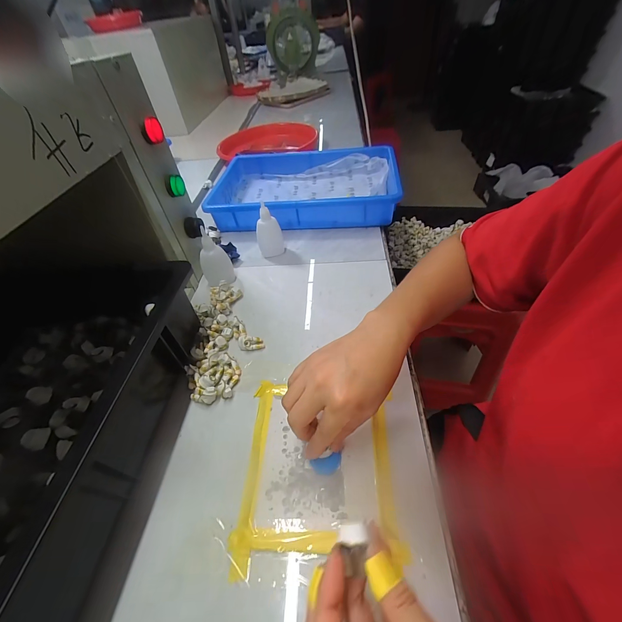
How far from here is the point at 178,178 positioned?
1.293ft

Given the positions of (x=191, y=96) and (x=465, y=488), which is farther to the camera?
(x=191, y=96)

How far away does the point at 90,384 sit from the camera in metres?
0.32

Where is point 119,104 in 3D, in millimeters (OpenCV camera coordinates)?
(-206, -221, 309)

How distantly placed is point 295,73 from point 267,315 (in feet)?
5.17

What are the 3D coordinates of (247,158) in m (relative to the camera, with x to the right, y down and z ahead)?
(-0.151, -0.360, 0.684)

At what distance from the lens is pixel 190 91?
1183mm

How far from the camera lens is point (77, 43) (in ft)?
2.90

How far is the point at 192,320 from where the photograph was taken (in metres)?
0.37

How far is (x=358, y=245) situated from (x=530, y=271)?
28.5 centimetres

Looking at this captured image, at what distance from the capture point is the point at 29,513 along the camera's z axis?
23.2cm

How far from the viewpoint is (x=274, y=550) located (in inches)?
9.05

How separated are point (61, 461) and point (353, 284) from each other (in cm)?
39.7

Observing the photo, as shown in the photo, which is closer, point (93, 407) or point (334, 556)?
point (334, 556)

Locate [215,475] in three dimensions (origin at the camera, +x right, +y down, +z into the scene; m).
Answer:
(-0.095, 0.163, 0.278)

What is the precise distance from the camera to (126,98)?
322mm

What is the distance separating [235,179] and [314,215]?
280mm

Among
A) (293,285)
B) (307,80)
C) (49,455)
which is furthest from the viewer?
(307,80)

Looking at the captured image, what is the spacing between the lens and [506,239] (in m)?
0.28

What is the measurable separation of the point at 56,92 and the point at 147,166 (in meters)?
0.12

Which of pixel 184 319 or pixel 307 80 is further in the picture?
pixel 307 80

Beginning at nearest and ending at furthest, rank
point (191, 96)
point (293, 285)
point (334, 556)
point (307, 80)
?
point (334, 556) < point (293, 285) < point (191, 96) < point (307, 80)

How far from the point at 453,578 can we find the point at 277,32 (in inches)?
77.89
